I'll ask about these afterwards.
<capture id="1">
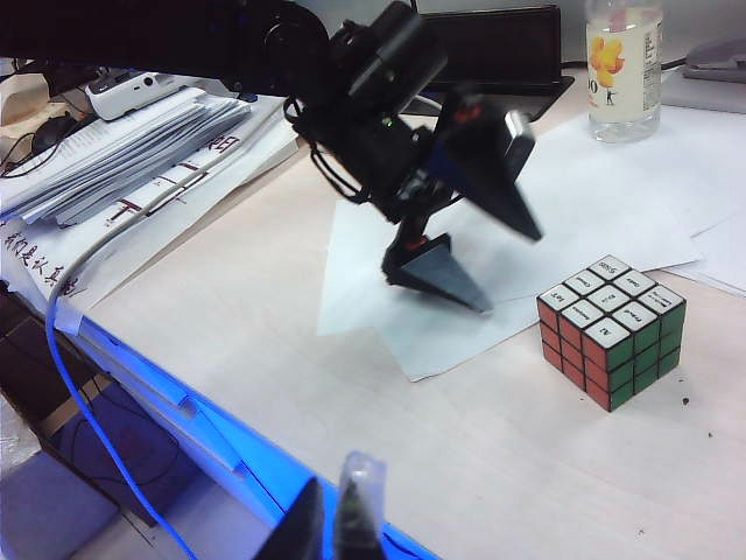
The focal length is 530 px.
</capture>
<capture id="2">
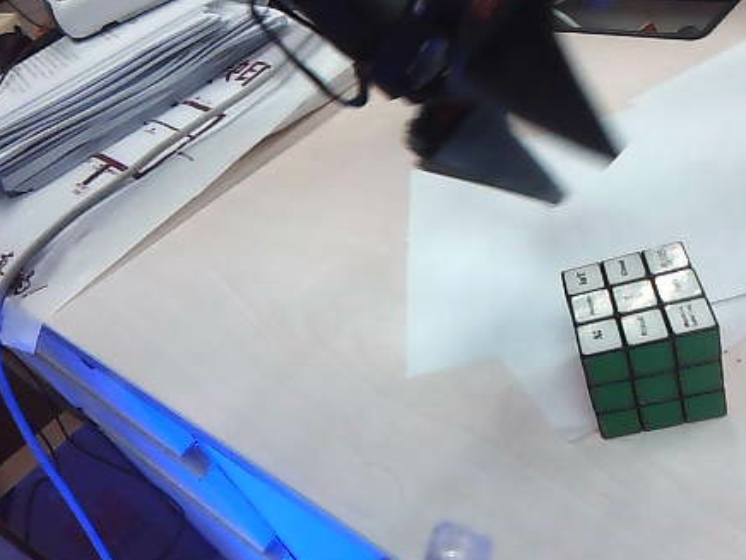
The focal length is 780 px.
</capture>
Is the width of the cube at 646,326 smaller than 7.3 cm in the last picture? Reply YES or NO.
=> YES
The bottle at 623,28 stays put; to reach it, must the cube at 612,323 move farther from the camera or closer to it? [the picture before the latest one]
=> farther
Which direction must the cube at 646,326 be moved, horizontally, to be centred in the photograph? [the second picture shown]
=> left
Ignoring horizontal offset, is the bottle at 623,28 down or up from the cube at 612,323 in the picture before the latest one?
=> up
